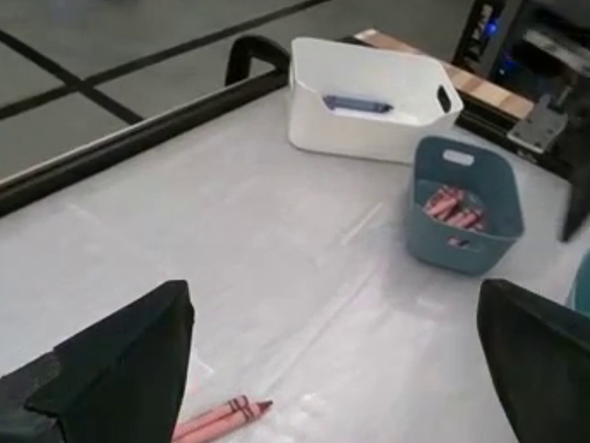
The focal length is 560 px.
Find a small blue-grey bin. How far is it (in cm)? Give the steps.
Position in the image: (453, 163)
Opposite edges: (411, 195), (524, 223)
Span in pixels = sqrt((524 - 411)^2 + (223 - 195)^2) = 116 px
Real span: about 12.8 cm
Depth = focal length * real span / span in pixels = 560 * 12.8 / 116 = 61.8 cm
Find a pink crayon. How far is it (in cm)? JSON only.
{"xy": [239, 402], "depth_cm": 39.4}
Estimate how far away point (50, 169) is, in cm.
54.4
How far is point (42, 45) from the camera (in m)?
2.349
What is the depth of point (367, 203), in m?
0.615
